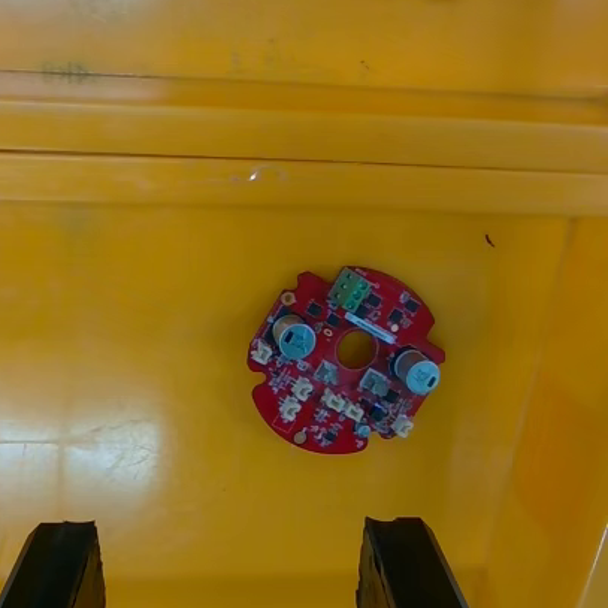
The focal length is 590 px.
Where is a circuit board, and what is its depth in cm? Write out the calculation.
Location: (305, 390)
Edges: (296, 446), (393, 278)
Span in the image = √((393 − 296)² + (446 − 278)²) = 194 px
Physical span ≈ 9.2 cm
Distance = focal length × physical span / span in the image = 590 × 9.2 / 194 = 28.0 cm
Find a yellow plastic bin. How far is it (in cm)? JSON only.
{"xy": [66, 284], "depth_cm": 25.9}
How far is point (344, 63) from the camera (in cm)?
23.7
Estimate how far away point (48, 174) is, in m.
0.180
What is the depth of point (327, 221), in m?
0.258
